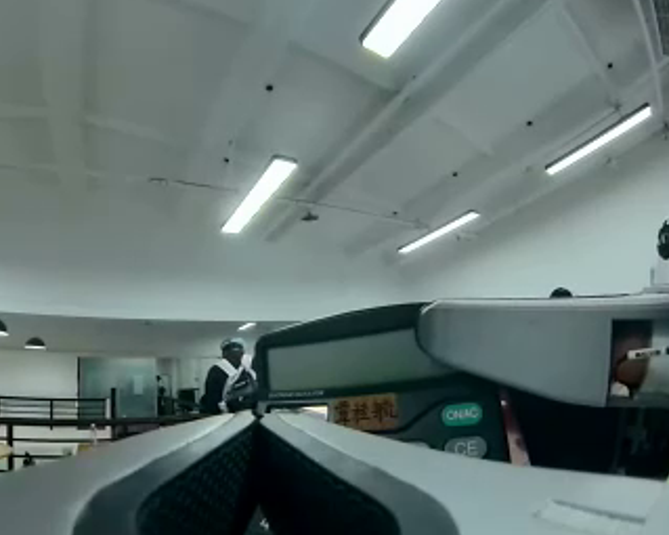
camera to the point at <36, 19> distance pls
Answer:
Roughly 114.9 centimetres.
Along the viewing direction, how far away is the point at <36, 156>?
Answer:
Roughly 212.5 centimetres from the viewpoint.
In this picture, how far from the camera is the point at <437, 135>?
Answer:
307.6 centimetres or so.
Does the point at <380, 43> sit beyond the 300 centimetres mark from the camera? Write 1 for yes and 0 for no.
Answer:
0
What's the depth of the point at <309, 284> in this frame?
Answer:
The depth is 468.8 centimetres.
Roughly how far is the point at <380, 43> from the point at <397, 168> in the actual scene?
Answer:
About 222.9 centimetres.
